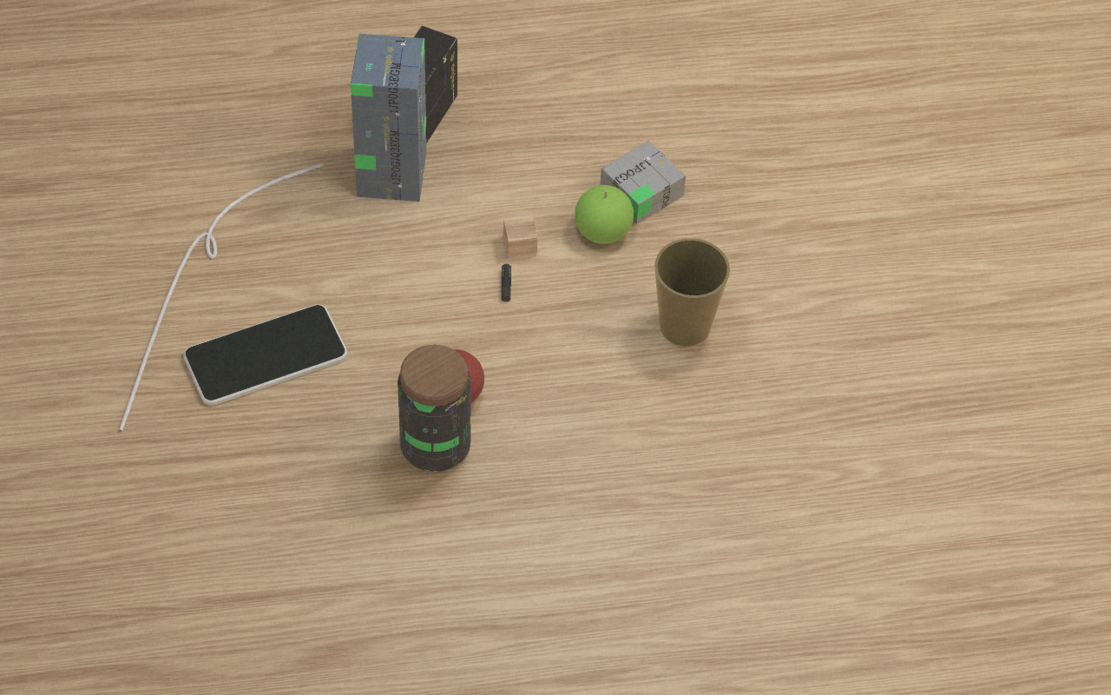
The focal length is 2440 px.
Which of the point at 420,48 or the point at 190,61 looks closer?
the point at 420,48

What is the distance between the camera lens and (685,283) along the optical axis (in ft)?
8.517

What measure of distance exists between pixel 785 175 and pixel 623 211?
0.215m

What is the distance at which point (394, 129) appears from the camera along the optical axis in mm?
2601

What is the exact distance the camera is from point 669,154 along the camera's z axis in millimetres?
2749

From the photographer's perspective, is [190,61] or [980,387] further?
[190,61]

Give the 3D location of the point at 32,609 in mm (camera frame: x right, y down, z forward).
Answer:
(-510, 255, 2383)

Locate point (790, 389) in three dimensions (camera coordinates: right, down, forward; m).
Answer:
(0.246, 0.044, 2.564)

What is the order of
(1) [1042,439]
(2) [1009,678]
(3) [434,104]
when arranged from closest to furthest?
(2) [1009,678] < (1) [1042,439] < (3) [434,104]

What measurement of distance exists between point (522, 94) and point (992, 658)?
85.7 cm

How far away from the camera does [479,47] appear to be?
2.836m

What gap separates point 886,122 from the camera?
2787 mm

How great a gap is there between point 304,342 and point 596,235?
337 mm

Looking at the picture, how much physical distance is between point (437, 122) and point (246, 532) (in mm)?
567

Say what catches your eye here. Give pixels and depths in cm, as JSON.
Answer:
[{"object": "box", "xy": [389, 116], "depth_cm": 258.6}, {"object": "cube", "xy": [520, 237], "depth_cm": 263.2}]

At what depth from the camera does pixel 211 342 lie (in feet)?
8.423

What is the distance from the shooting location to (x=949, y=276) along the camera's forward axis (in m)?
2.659

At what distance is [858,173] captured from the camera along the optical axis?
8.994 feet
